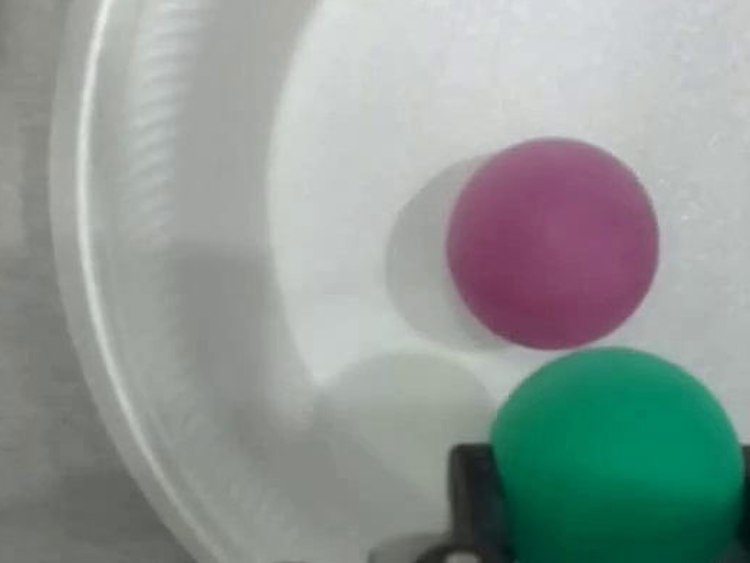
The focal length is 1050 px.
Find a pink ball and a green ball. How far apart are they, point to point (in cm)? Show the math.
Pink ball: at (555, 233), depth ≈ 18.4 cm
Green ball: at (618, 451), depth ≈ 15.0 cm
Offset in the image plane ≈ 3.6 cm
Depth offset = 18.4 − 15.0 = 3.4 cm
Distance = √(offset in the image plane² + depth offset²) = √(3.6² + 3.4²) = 5.0 cm
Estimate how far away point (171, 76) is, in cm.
18.8
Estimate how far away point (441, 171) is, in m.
0.21
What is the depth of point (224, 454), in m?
0.21
